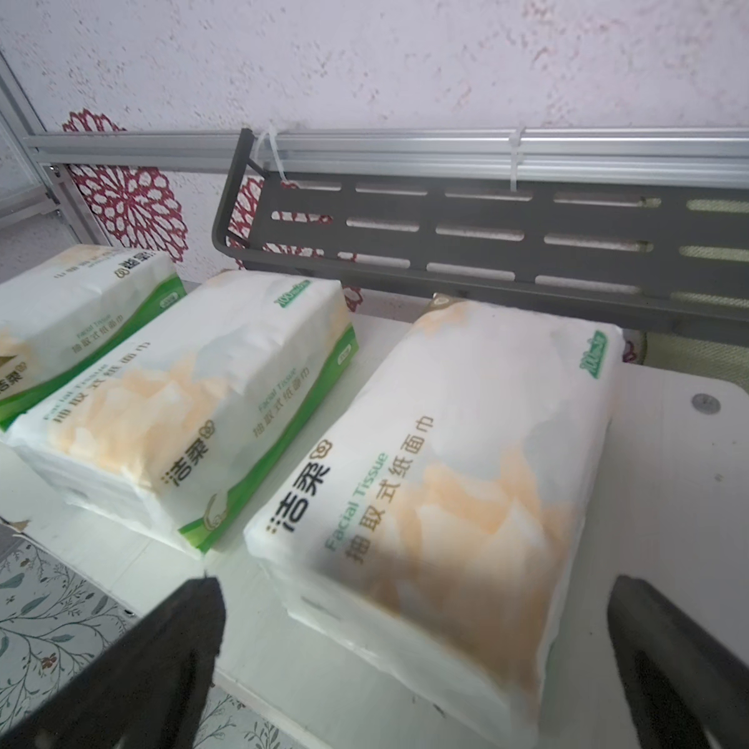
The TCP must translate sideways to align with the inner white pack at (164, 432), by 96mm to the left.
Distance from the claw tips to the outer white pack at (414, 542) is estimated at 17mm.
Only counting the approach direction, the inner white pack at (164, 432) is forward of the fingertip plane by 68mm.
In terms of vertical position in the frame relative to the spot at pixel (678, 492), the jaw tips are further down.
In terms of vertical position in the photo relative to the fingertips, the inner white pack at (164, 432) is further up.
